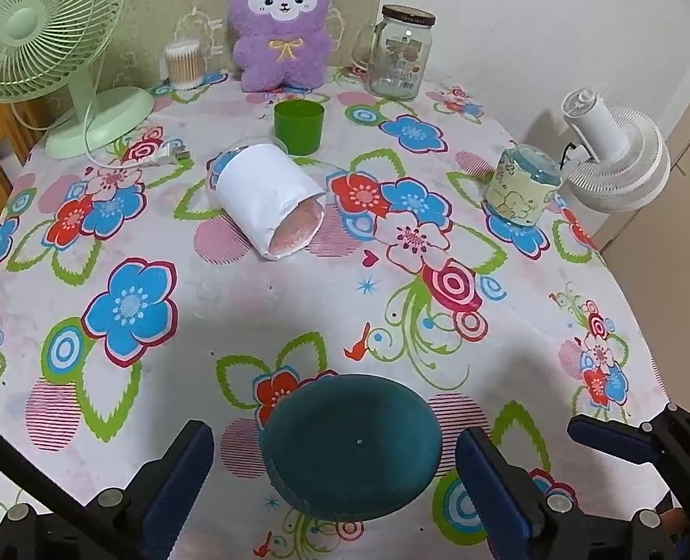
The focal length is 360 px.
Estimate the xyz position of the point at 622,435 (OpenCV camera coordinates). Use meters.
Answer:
(0.150, 0.075, 0.134)

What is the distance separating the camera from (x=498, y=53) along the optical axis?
1.856ft

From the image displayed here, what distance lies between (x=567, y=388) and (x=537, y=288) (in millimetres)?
98

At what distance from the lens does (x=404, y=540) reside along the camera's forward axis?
172mm

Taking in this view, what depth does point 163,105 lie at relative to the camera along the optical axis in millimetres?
420

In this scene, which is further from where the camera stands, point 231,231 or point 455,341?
point 231,231

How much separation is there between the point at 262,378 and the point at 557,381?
232mm

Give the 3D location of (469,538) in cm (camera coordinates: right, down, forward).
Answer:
(8.3, 16.2, 17.4)

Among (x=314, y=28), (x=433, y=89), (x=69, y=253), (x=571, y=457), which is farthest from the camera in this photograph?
(x=433, y=89)

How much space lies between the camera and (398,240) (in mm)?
306

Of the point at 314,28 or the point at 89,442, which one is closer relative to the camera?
the point at 89,442

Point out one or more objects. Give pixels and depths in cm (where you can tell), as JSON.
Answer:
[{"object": "teal cup", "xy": [351, 453], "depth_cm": 10.4}, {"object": "green cup", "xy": [299, 125], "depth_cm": 33.3}, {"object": "white paper-wrapped cup", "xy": [271, 197], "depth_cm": 23.6}, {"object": "flowered tablecloth", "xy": [224, 325], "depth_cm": 24.0}, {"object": "patterned cup", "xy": [523, 186], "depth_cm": 30.6}, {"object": "green fan", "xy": [32, 29]}]

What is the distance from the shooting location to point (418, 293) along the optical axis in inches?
10.83

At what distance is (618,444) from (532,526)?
13.5 cm

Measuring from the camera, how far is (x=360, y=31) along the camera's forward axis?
494mm

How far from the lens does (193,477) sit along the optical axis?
86mm

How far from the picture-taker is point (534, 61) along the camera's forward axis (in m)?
0.584

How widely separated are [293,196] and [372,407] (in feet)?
0.534
